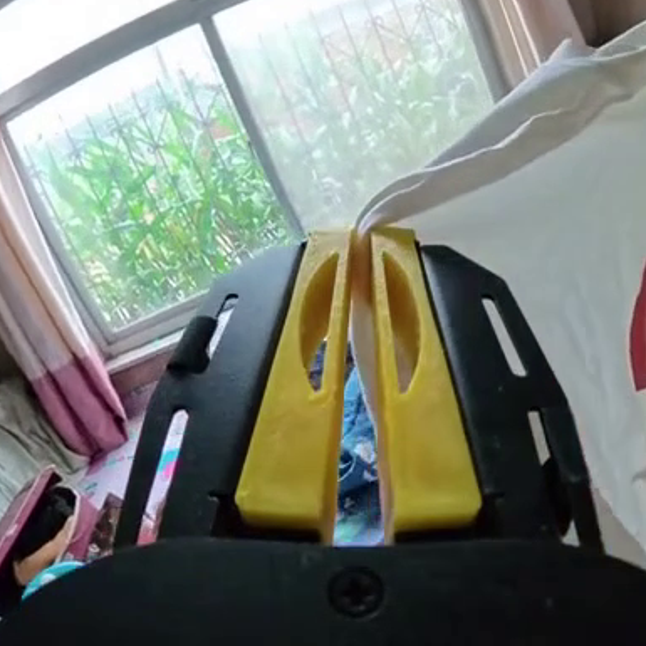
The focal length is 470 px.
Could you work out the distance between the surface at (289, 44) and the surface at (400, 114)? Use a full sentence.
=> The Euclidean distance from the surface at (289, 44) to the surface at (400, 114) measures 0.72 meters.
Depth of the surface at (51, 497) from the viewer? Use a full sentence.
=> The surface at (51, 497) appears at a camera distance of 1.60 meters.
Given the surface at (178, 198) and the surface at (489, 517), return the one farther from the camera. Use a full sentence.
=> In terms of distance to the camera, between the surface at (178, 198) and the surface at (489, 517) the larger belongs to the surface at (178, 198).
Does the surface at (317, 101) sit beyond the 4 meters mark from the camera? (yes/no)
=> no
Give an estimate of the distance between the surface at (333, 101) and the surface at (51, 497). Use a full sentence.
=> Going straight from the surface at (333, 101) to the surface at (51, 497) covers 2.25 meters.
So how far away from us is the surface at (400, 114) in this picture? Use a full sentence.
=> The depth at the surface at (400, 114) is 2.37 meters.
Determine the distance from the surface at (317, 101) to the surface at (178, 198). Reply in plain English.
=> Straight-line distance, the surface at (317, 101) to the surface at (178, 198): 0.93 meters.
